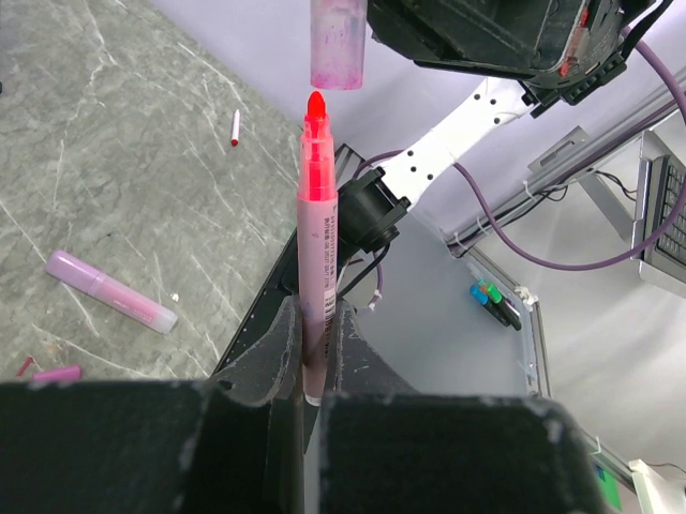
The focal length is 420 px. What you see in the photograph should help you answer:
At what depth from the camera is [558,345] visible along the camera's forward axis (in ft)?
3.563

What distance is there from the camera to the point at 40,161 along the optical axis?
413mm

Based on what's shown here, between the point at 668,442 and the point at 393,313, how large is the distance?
1.160m

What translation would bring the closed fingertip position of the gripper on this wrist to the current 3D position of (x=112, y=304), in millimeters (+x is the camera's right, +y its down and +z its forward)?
(-201, 23, 226)

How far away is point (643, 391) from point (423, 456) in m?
1.405

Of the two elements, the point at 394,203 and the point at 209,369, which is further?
the point at 394,203

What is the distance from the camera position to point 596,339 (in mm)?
1055

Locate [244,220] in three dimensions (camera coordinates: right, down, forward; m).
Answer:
(-0.125, -0.051, 0.543)

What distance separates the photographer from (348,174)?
0.756 meters

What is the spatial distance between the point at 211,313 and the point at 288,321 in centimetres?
35.1

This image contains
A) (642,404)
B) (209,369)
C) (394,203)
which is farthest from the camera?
(642,404)

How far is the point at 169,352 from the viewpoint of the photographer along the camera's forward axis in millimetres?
394

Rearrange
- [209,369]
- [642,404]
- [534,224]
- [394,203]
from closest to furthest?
[209,369] → [394,203] → [534,224] → [642,404]

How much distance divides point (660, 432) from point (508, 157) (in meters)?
1.025

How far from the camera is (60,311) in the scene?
355mm

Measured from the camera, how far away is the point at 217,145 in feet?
1.919

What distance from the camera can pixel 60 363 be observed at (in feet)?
1.100

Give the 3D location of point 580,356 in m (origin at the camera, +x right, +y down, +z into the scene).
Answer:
(0.628, 0.254, 1.095)

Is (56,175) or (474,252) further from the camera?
(474,252)

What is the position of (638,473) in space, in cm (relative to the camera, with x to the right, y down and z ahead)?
(54.3, 39.2, 76.0)

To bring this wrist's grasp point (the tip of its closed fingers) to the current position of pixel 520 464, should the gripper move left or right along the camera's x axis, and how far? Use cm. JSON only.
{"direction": "right", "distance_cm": 1.9}

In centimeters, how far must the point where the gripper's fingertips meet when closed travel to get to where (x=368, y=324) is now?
43.5

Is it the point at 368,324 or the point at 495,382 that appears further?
the point at 495,382

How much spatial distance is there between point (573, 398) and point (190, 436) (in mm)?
1400

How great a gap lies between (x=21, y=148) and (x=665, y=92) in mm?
818

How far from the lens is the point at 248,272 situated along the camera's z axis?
501 millimetres

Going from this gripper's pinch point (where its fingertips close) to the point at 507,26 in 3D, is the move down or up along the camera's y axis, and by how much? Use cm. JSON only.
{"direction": "up", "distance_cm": 8.7}
